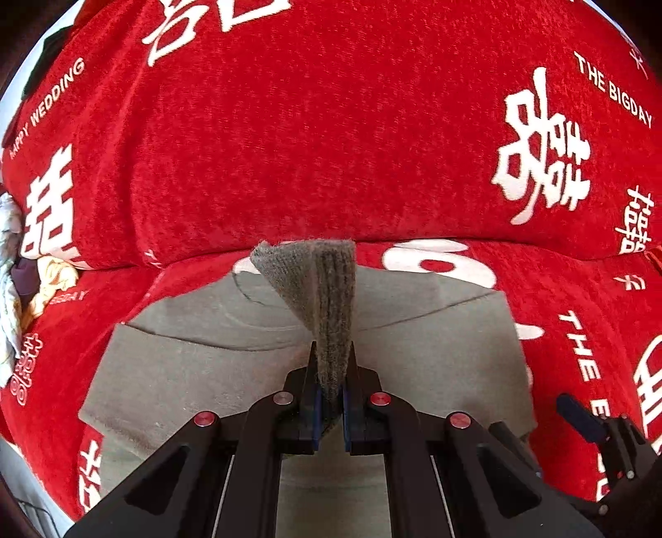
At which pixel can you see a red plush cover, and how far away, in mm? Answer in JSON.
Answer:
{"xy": [331, 137], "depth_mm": 216}

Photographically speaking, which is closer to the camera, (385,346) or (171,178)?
(385,346)

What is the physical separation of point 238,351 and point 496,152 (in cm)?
33.4

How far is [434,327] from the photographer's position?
0.727ft

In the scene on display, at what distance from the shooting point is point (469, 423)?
6.0 cm

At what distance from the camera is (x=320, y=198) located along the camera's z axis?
26.1 centimetres

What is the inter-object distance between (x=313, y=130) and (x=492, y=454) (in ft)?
0.85

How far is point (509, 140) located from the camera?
194 mm

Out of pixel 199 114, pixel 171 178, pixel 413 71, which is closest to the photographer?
pixel 413 71

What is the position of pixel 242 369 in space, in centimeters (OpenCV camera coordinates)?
(-8.2, 8.0, 21.3)

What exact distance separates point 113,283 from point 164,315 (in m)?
0.24

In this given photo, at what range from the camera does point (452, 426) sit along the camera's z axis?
0.06 meters

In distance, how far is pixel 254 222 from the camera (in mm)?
287

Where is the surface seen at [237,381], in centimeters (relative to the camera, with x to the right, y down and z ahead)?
(-8.5, 8.9, 20.5)

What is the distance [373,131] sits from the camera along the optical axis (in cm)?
21.1

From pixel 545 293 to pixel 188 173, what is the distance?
1.499ft

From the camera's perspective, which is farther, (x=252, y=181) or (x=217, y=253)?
(x=217, y=253)

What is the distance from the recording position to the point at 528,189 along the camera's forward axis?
222 mm
